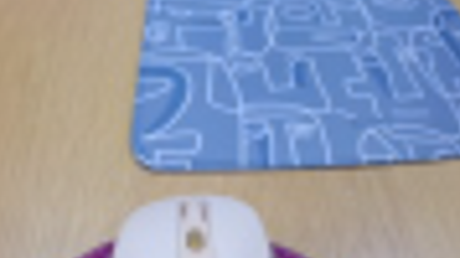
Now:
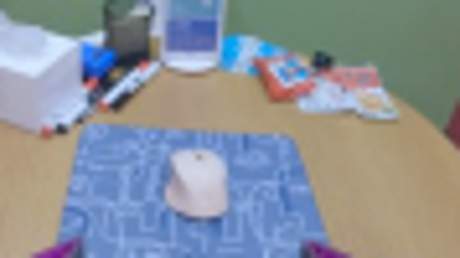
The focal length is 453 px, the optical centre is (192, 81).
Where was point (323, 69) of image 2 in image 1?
out of view
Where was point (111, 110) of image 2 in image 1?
out of view
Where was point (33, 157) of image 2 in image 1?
[84, 10]
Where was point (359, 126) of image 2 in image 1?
out of view
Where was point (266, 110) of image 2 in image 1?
out of view
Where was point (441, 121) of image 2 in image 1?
out of view
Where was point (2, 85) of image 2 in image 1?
out of view
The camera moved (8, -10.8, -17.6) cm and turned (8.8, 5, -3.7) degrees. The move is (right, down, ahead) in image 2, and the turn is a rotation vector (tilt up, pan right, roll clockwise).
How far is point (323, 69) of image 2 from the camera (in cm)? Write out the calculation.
Same point in image 1: out of view, so can't triangulate
Depth ~ 83.6 cm
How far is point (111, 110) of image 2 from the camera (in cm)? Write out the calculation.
Same point in image 1: out of view, so can't triangulate
Depth ~ 66.2 cm
